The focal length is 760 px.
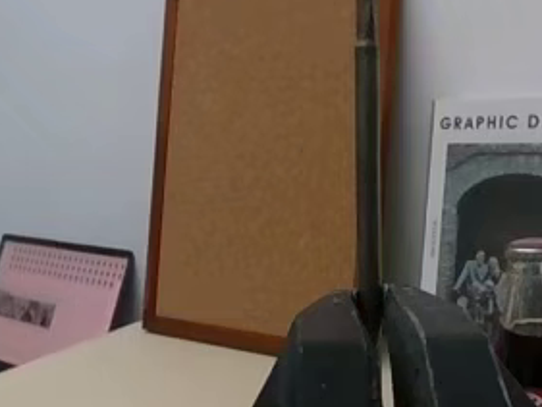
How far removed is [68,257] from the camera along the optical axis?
1.139 m

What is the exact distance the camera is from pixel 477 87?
2.250ft

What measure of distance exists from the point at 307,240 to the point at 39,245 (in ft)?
1.984

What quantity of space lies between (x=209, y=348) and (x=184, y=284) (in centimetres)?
7.9

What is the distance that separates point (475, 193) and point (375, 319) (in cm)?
58.4

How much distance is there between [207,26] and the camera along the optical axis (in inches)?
32.99

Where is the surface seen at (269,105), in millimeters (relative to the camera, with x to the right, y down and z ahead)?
(-1, -99, 778)

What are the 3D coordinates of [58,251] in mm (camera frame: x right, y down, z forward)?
(-320, 75, 1157)

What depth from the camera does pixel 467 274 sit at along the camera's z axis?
25.84 inches

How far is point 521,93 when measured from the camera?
0.653 meters

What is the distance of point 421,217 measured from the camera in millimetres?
740

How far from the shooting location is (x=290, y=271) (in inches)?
29.48

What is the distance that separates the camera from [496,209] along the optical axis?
2.107 ft

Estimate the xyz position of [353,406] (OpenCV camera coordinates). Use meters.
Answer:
(0.008, 0.019, 0.069)

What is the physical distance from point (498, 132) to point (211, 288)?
0.341 m

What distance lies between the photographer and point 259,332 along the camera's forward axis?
76.4cm

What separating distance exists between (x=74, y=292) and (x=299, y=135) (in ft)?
1.683
